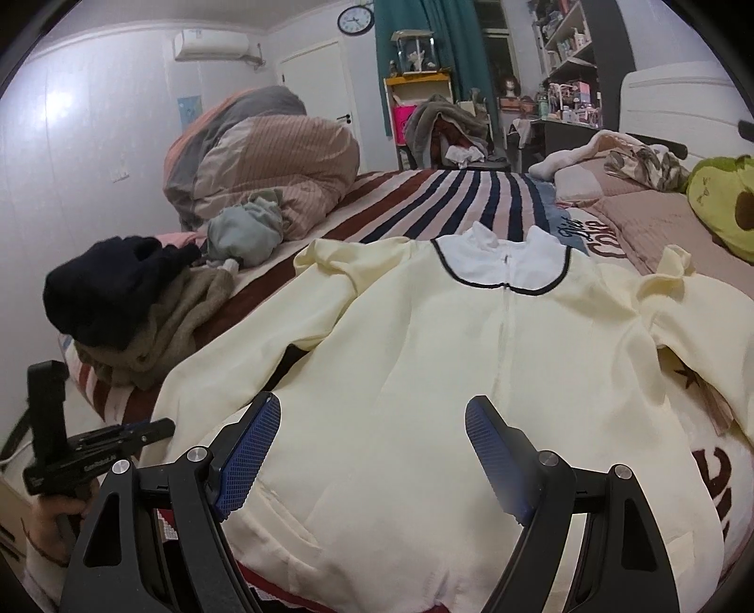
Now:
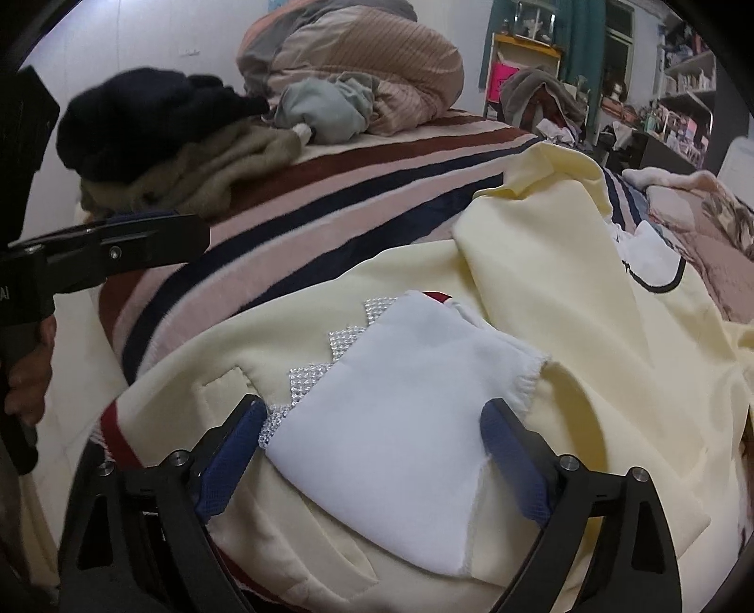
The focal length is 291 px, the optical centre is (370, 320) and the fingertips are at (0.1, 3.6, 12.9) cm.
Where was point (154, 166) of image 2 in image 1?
[136, 334]
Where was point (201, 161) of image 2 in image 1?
[165, 318]
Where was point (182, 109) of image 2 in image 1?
[139, 289]
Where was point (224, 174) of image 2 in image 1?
[185, 328]
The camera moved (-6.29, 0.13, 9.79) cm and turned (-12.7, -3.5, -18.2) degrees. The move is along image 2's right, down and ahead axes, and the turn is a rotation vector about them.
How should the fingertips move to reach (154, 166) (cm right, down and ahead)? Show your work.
In image 1: (136, 334)
Lens distortion: too large to triangulate
Estimated depth ≈ 16.1 cm
Right of the camera ≈ -17.5 cm
Down from the camera ≈ -12.5 cm
Offset = (right, down, depth) − fingertips = (-17.5, -12.5, 16.1) − (0.1, 3.6, 12.9) = (-17.6, -16.1, 3.2) cm
Between the fingers? no
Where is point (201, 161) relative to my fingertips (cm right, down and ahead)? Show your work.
In image 1: (165, 318)
Lens distortion: too large to triangulate
Estimated depth ≈ 21.6 cm
Right of the camera ≈ -16.4 cm
Down from the camera ≈ -15.4 cm
Offset = (right, down, depth) − fingertips = (-16.4, -15.4, 21.6) − (0.1, 3.6, 12.9) = (-16.5, -19.0, 8.7) cm
Between the fingers? no
